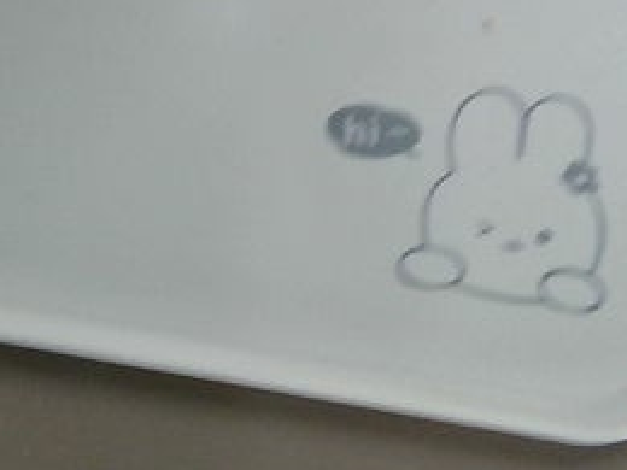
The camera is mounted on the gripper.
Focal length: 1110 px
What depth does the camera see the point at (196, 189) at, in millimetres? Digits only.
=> 338
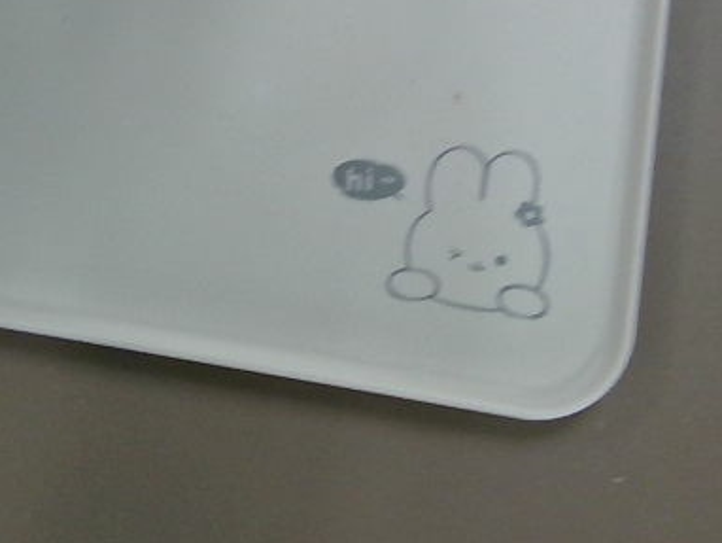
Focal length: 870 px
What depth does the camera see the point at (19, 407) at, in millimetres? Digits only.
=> 334
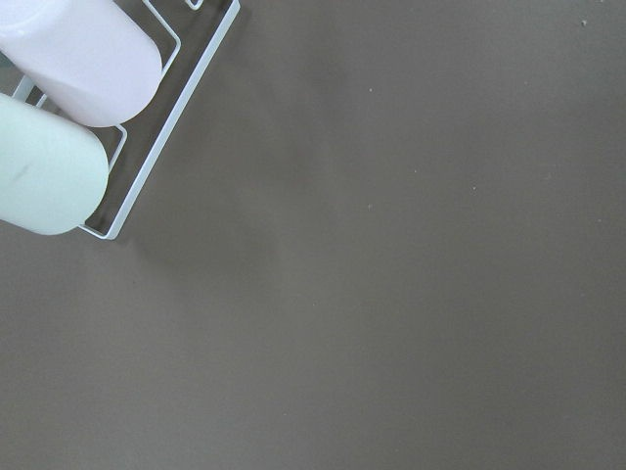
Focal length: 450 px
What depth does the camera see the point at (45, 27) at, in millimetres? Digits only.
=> 224
